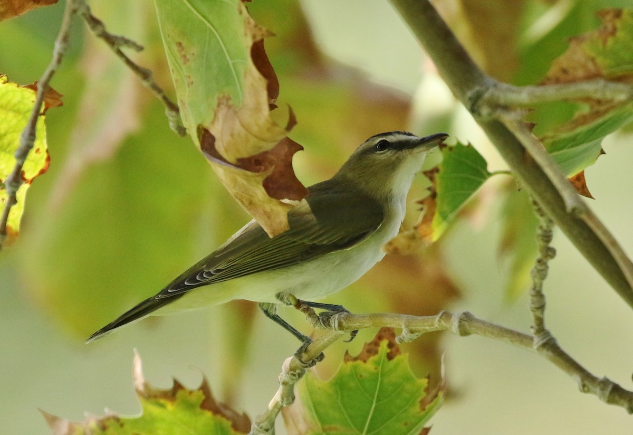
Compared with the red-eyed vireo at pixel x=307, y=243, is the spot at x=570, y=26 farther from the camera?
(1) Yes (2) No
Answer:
(2) No
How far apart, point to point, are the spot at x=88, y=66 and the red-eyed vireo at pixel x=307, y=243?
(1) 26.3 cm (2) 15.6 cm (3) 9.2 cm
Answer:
(3) 9.2 cm
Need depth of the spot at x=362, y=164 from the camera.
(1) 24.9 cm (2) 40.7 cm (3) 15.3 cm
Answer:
(2) 40.7 cm
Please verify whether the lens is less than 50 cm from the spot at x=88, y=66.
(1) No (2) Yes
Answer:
(2) Yes
